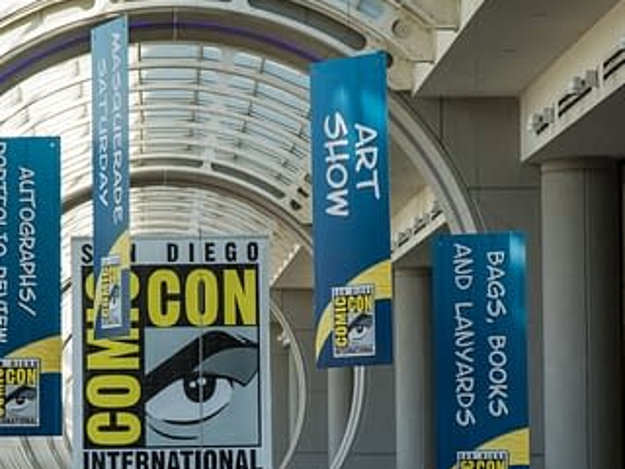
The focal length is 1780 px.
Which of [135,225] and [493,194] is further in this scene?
[135,225]

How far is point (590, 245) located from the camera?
2073 cm

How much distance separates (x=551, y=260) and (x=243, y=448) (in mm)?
4564

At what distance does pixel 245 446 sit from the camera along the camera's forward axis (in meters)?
18.8

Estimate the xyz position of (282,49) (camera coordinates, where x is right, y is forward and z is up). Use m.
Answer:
(-0.39, 22.64, 2.34)

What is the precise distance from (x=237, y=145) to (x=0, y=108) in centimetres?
641

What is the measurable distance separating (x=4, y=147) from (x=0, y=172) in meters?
0.27

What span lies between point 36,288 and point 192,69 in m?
11.2

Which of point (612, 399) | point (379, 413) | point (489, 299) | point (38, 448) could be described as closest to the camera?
point (489, 299)

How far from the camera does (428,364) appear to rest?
31.6 m

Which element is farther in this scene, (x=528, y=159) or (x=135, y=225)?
(x=135, y=225)

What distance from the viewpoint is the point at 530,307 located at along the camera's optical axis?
843 inches

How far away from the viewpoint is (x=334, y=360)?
14.7m

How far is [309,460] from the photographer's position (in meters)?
45.4

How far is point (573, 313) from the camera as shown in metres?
20.7

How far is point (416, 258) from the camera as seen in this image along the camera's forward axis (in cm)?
3161

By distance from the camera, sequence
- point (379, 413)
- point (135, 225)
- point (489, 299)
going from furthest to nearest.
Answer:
point (135, 225)
point (379, 413)
point (489, 299)

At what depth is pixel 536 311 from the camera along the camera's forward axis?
70.4 ft

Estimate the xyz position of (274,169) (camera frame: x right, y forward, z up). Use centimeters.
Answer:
(-72, 3381, 124)

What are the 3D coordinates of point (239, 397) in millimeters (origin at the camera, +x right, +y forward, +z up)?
(-778, 18891, -1735)

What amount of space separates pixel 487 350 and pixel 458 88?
4.96 m

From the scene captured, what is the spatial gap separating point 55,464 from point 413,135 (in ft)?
124

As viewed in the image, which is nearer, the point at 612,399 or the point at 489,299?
the point at 489,299
